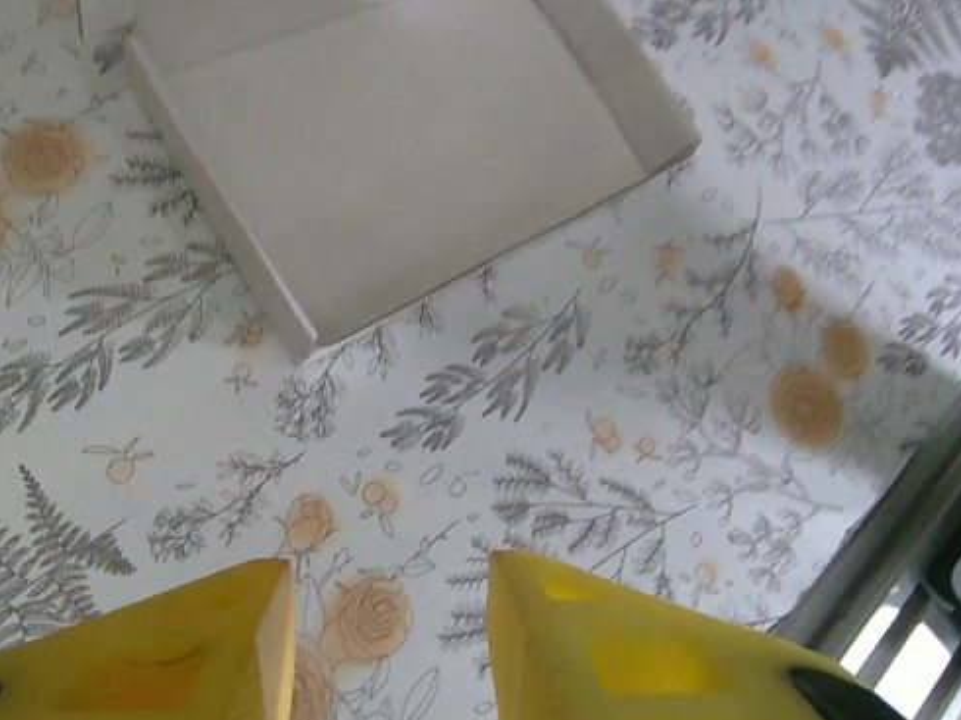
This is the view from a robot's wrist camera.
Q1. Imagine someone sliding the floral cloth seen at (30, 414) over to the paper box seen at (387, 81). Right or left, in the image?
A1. right

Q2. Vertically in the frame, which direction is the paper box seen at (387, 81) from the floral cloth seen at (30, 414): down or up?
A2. up

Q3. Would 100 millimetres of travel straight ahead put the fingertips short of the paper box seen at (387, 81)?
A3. yep

